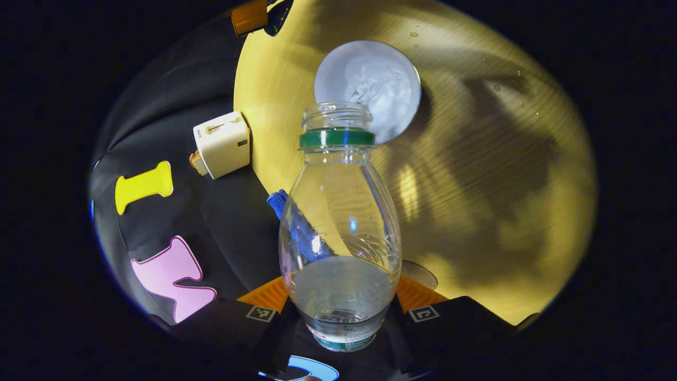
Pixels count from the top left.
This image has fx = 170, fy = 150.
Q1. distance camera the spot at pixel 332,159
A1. I'd say 0.072 meters.

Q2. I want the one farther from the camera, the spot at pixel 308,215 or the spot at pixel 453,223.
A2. The spot at pixel 453,223, it's more distant.

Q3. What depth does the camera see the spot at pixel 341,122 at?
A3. About 0.072 meters.

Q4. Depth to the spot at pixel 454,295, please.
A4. It's roughly 0.182 meters from the lens.

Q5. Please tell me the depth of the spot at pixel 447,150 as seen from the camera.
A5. Roughly 0.116 meters from the viewpoint.

